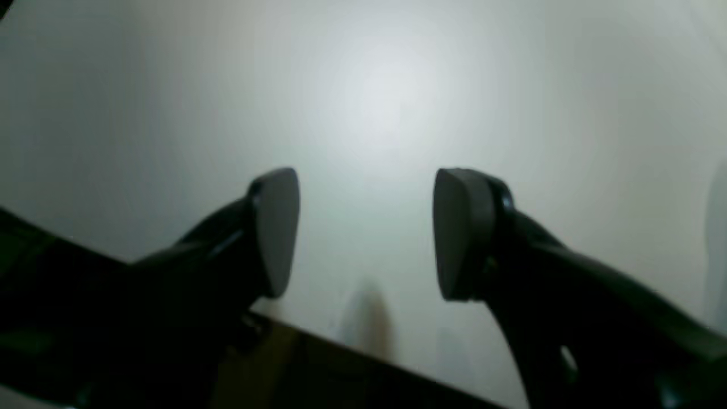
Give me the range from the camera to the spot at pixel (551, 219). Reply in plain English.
The camera is 0.198 m from the spot at pixel (551, 219).
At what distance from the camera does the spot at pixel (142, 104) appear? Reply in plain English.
0.198 m, roughly.
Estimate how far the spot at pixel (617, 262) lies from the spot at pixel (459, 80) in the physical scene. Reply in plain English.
Around 0.157 m, point to point.
